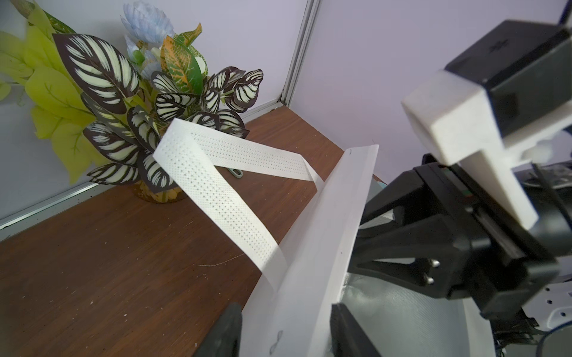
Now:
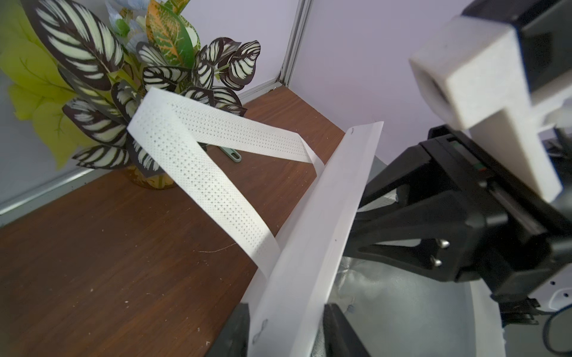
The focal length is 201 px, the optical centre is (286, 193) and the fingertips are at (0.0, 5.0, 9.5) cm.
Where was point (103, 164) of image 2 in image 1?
[114, 181]
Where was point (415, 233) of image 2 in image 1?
[409, 252]
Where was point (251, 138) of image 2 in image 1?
[259, 159]
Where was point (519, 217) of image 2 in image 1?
[501, 242]
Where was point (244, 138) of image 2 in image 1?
[252, 160]
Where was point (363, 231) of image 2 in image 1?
[362, 248]
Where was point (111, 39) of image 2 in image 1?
[129, 69]
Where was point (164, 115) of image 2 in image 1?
[187, 144]
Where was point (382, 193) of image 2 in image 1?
[380, 212]
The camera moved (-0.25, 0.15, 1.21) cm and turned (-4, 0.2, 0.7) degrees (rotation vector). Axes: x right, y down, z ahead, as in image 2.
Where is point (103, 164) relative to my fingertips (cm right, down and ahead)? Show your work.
Same point in image 1: (114, 181)
Lens distortion: small
Corrected for the turn = (114, 181) rotated by (4, -0.2, -0.7) degrees = (111, 169)
Disparity in x = 111 − 103 = 8 px, too small to triangulate
Depth by eye ≈ 20.0 cm
Right of the camera = (x − centre x) × depth / focal length = (103 − 286) × 20.0 / 201 = -18.2 cm
Down from the camera = (y − centre y) × depth / focal length = (164 − 193) × 20.0 / 201 = -2.9 cm
Offset = (right, down, depth) − fingertips = (-18.2, -2.9, 20.0) − (0.0, 5.0, 9.5) = (-18.2, -7.9, 10.5) cm
Between the fingers? no
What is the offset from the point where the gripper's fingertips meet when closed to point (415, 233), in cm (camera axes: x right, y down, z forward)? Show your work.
Same point in image 1: (409, 252)
Lens distortion: small
Corrected for the turn = (409, 252) rotated by (4, -0.2, -0.7) degrees = (407, 235)
Disparity in x = 407 − 415 = -8 px, too small to triangulate
Depth by eye ≈ 11.5 cm
Right of the camera ≈ 7.4 cm
Down from the camera ≈ 2.1 cm
Offset = (right, down, depth) − fingertips = (7.4, 2.1, 11.5) − (0.0, 5.0, 9.5) = (7.4, -2.9, 2.0) cm
Between the fingers? no
